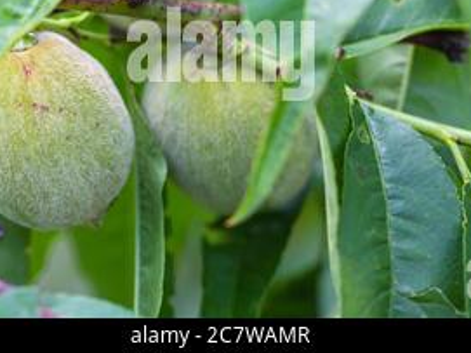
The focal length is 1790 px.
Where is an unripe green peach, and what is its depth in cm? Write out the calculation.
Pixel: (46, 134)
Opposite edges: (13, 51), (79, 223)
Size in pixels = sqrt((79 - 13)**2 + (223 - 51)**2) = 184 px
Actual size ~ 4.4 cm
Distance = focal length * actual size / size in pixels = 1790 * 4.4 / 184 = 42.8 cm
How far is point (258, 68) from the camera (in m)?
0.459
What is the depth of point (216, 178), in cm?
46.3
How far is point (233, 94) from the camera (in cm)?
45.8
